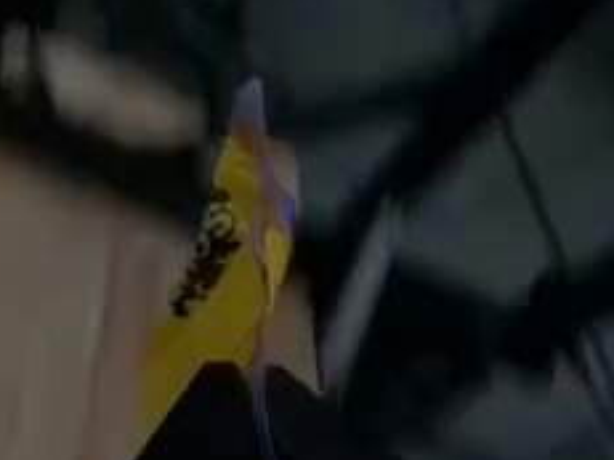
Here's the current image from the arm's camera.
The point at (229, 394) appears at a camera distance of four inches.
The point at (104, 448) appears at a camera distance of twenty-one inches.
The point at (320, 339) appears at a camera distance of thirty inches.
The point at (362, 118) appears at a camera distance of twenty-eight inches.
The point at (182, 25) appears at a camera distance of one hundred thirteen inches.
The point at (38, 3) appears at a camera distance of twenty-five inches.
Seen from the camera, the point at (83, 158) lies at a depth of twenty-eight inches.
